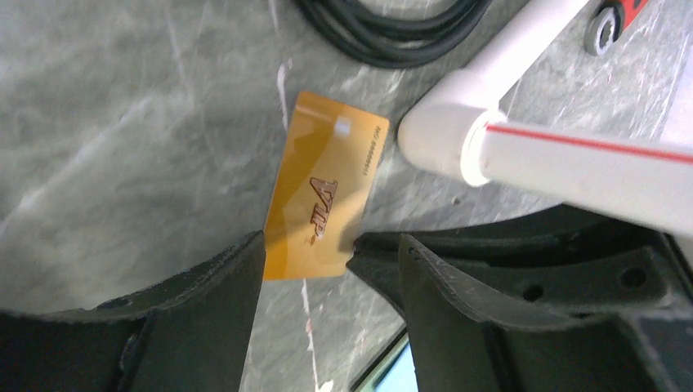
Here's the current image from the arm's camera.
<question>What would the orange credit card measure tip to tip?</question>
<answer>That's around 8.5 cm.</answer>
